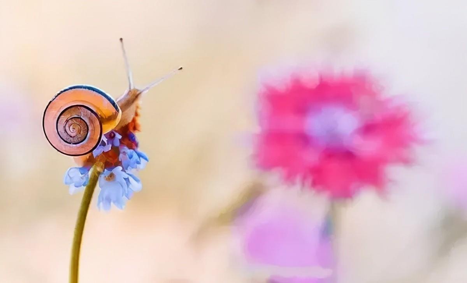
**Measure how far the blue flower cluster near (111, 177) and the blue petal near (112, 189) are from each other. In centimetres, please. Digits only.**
0.4

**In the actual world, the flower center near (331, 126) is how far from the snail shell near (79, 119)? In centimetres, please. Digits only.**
6.1

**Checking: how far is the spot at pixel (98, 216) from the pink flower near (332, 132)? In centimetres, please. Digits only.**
6.4

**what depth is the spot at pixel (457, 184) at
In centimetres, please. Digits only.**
14.8

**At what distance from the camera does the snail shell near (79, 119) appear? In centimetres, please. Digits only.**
14.1

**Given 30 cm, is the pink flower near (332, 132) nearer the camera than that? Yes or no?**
Yes.

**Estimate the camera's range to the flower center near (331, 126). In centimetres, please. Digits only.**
15.0

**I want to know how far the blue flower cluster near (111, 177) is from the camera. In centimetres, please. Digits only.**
15.0

